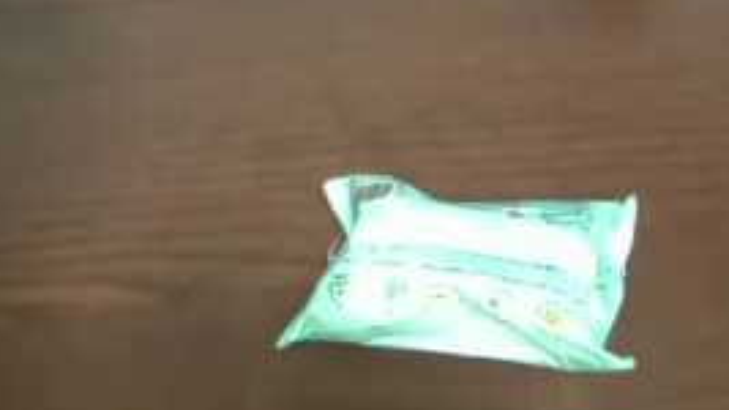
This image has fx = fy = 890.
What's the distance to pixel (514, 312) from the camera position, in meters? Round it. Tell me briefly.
The range from the camera to pixel (514, 312) is 0.32 meters.
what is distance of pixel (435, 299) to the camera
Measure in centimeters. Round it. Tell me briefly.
The distance from the camera to pixel (435, 299) is 32 centimeters.
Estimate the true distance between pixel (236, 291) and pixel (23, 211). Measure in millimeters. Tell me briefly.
The segment joining pixel (236, 291) and pixel (23, 211) has a length of 109 millimeters.
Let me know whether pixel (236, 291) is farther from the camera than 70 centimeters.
no
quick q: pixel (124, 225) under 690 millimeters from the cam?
yes
